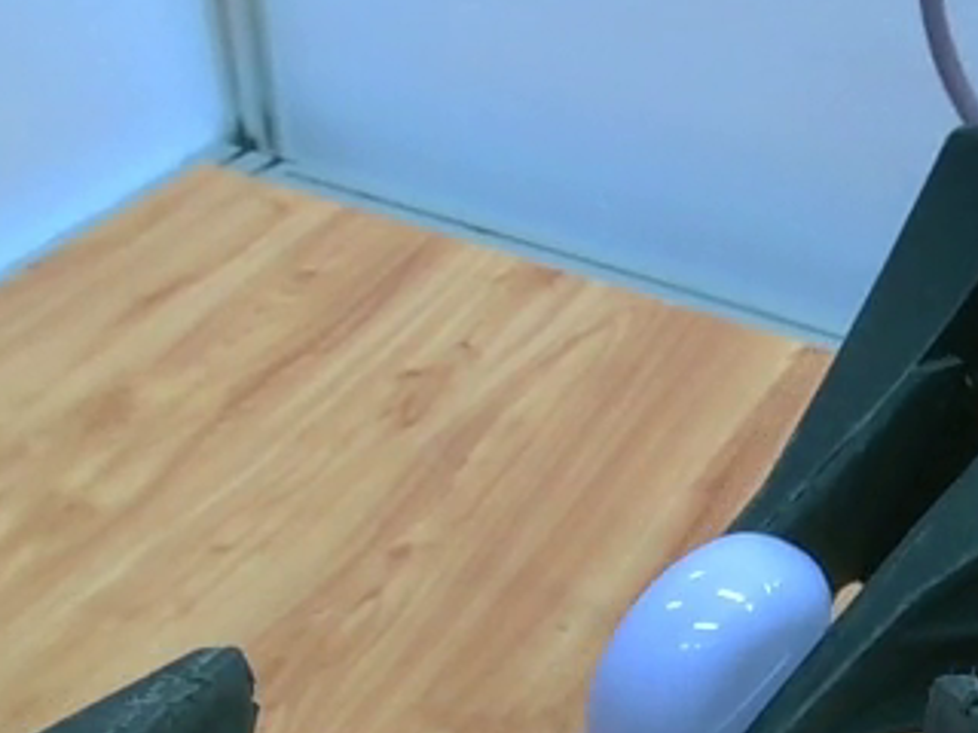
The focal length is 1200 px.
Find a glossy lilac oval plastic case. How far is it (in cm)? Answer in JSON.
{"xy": [725, 624], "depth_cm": 18.9}
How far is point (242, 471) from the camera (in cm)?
59.6
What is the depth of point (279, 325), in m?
0.692
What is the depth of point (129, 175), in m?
0.819
